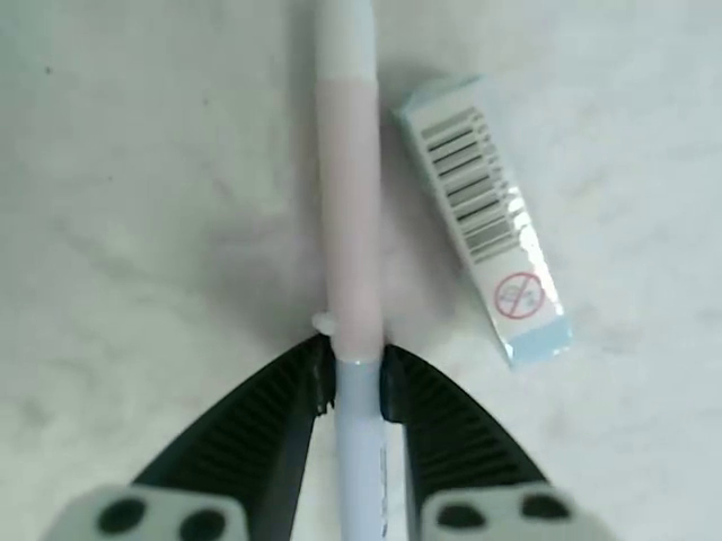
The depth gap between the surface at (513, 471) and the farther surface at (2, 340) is 2.7 centimetres.
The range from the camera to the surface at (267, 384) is 10.6 centimetres.
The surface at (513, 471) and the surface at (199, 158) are 8.3 centimetres apart.
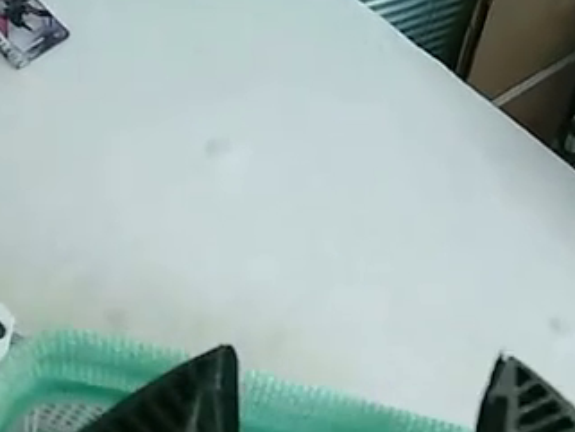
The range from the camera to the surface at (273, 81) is 54.4 centimetres.
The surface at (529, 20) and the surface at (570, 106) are 39.0 centimetres apart.
